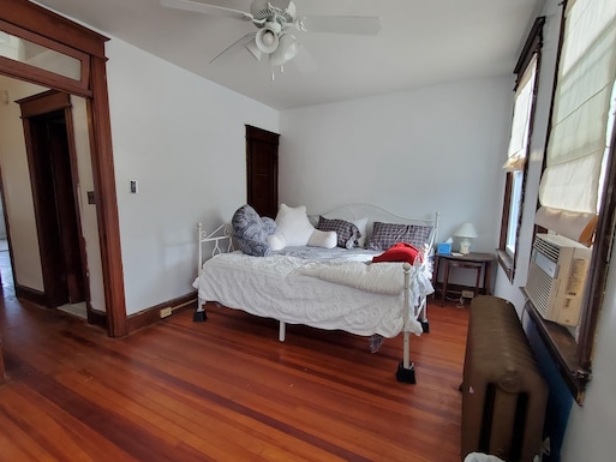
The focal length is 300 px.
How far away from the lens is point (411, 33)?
2.42m

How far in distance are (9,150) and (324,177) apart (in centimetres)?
364

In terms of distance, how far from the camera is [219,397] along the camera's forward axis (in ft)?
5.93

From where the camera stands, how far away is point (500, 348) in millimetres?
1236

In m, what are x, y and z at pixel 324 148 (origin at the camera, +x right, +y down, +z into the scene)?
(0.20, -1.14, 4.32)

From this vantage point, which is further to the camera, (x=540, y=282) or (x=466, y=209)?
(x=466, y=209)

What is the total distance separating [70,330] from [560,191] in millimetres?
3598

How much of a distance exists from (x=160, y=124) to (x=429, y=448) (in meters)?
3.15

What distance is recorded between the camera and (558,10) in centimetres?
179

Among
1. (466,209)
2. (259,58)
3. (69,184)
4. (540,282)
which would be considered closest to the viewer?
(540,282)

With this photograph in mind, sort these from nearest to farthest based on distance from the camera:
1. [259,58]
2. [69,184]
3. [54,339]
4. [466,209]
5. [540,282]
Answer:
1. [540,282]
2. [259,58]
3. [54,339]
4. [69,184]
5. [466,209]

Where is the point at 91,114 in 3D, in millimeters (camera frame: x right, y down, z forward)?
(-1691, -900, 2270)

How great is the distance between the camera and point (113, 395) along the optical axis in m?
1.77

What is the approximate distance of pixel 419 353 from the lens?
2.43 m

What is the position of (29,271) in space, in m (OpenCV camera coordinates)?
(-3.14, 0.46, 3.17)

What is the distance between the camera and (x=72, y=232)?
10.2 feet

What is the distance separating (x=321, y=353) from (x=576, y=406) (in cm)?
158

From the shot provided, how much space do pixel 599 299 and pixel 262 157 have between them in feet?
12.9

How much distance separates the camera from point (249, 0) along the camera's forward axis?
1.95 meters

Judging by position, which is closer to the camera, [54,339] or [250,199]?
[54,339]

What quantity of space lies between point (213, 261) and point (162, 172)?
990mm

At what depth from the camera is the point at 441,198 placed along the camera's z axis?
12.3 ft

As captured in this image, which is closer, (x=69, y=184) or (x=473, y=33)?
(x=473, y=33)
